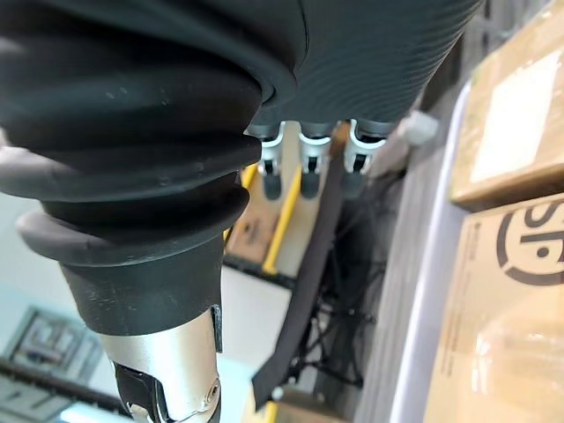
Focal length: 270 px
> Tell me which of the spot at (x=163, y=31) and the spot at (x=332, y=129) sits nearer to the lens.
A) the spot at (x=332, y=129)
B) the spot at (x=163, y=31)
B
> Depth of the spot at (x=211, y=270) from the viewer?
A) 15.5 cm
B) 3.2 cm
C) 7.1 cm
C
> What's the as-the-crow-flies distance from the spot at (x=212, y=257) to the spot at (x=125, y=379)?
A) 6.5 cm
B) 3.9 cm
B
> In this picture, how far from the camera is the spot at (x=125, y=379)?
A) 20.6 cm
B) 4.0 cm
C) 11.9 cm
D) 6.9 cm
D
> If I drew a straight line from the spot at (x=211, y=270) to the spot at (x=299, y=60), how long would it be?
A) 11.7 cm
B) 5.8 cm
B
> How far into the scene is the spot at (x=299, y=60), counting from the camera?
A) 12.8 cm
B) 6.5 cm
B
